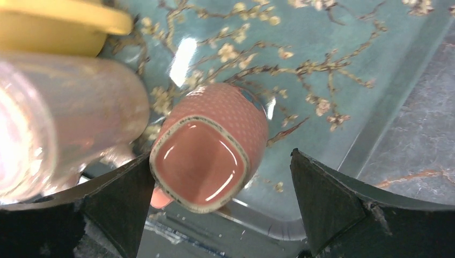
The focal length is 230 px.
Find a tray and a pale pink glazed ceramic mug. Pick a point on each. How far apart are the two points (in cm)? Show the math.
Tray: pixel (329, 62), depth ≈ 20.0 cm
Pale pink glazed ceramic mug: pixel (209, 148), depth ≈ 11.9 cm
Offset in the image plane ≈ 11.9 cm
Depth offset = 20.0 - 11.9 = 8.1 cm
Straight-line distance = √(offset in the image plane² + depth offset²) = √(11.9² + 8.1²) = 14.4 cm
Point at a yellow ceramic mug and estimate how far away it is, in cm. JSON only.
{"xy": [64, 27], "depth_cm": 16.6}
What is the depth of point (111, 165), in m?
0.243
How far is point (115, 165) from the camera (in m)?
0.236
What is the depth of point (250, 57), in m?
0.206
